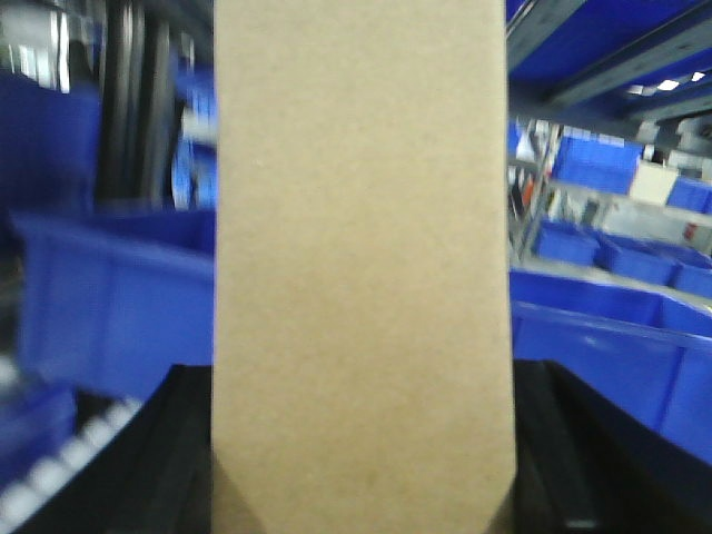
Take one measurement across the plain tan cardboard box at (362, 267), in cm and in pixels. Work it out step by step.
Actual span ≈ 4.6 cm
Edges: (218, 267), (505, 267)
Span in the image = 505 - 218 = 287 px
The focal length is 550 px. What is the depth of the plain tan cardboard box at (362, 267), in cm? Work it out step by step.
Depth = focal length · actual span / span in the image = 550 · 4.6 / 287 = 8.8 cm
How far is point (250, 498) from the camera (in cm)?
8.7
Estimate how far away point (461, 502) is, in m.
0.09
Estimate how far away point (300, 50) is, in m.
0.09
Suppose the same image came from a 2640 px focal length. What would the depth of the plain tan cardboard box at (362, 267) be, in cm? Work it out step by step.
Depth = focal length · actual span / span in the image = 2640 · 4.6 / 287 = 42.3 cm
